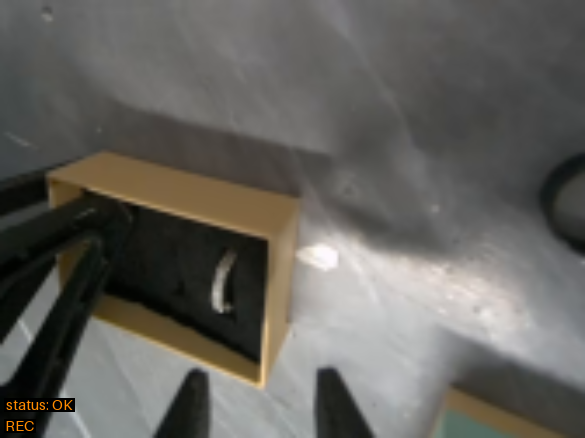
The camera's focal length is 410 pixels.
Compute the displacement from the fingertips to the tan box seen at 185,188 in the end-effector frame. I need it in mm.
left: 21, up: 22, forward: 50
